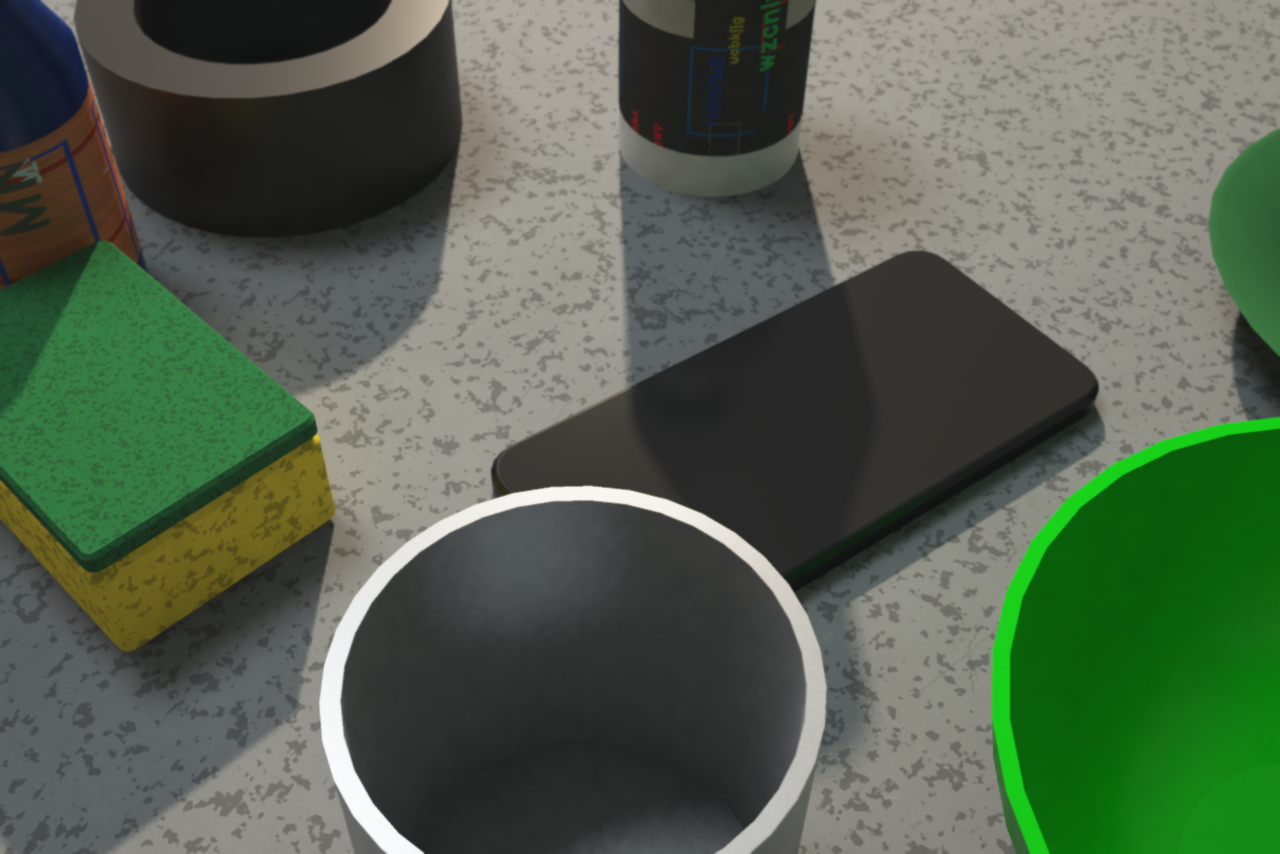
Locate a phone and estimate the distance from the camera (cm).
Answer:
[826,416], 35.7 cm

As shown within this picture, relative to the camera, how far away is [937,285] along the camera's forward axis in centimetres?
39.2

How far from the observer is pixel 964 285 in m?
0.39

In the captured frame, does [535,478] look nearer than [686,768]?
No

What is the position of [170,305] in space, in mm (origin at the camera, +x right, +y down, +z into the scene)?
(-114, -29, 341)

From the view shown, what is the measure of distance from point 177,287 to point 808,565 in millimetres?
199

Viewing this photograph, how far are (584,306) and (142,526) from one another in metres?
0.15

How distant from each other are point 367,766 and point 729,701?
0.222 ft

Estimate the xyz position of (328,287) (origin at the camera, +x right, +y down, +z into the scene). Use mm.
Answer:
(-89, -40, 400)

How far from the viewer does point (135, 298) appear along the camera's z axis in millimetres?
343

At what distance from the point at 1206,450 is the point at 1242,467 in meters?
0.01

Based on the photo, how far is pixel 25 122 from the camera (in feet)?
1.08

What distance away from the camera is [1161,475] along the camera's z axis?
282mm

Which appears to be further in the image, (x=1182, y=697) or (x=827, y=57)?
(x=827, y=57)

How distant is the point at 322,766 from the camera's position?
295 mm

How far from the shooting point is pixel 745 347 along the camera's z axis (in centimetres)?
37.4

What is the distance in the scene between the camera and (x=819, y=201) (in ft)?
1.42

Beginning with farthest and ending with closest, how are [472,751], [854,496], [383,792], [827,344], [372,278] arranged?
[372,278], [827,344], [854,496], [472,751], [383,792]
